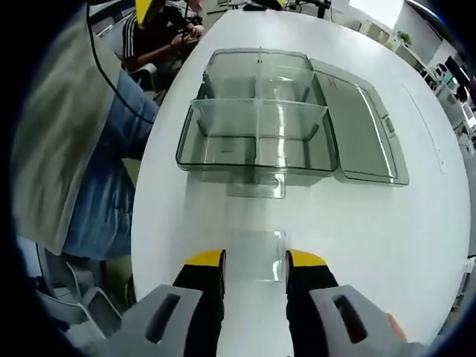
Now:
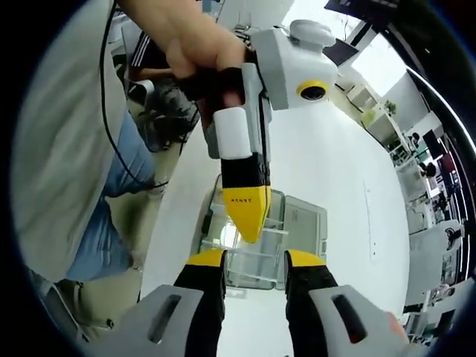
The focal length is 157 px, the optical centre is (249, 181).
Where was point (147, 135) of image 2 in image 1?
hidden
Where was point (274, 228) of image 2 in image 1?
[310, 93]
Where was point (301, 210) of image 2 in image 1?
[338, 80]
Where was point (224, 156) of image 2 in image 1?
moved
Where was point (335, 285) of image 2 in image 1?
on the gripper
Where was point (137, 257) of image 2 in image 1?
hidden
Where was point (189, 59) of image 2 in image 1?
moved
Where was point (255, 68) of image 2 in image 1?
out of view
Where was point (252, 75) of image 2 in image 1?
out of view
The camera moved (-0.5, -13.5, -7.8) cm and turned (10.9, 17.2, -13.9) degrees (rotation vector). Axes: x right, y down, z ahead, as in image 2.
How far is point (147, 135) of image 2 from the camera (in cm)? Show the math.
Same point in image 1: hidden, so can't triangulate
Estimated depth ≈ 88.4 cm
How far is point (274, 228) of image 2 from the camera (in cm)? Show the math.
Same point in image 1: (310, 93)
Lens distortion: too large to triangulate
Estimated depth ≈ 25.6 cm
